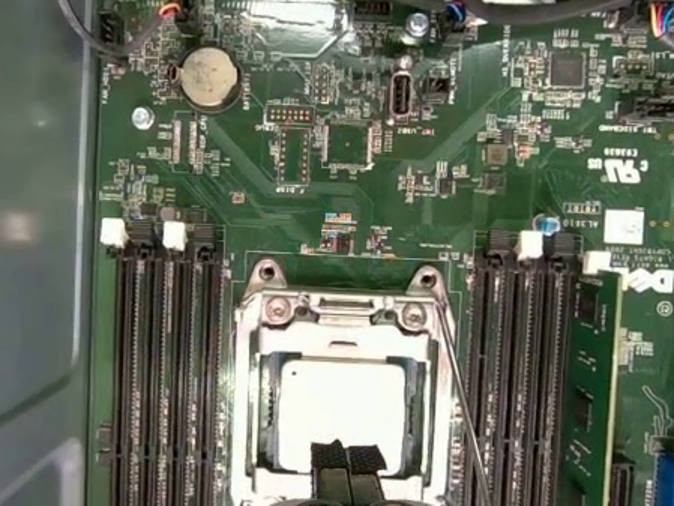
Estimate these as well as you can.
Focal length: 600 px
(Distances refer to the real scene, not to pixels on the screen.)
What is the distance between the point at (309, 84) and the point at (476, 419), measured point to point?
0.130 m.

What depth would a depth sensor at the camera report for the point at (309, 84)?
0.204 m.

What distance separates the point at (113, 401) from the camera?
0.206 m.

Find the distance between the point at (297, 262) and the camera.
0.207 m.

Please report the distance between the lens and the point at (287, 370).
0.201 m.

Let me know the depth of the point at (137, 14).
0.202 m.

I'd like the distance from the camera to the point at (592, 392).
0.189 m.

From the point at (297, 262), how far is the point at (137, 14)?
0.104 m.

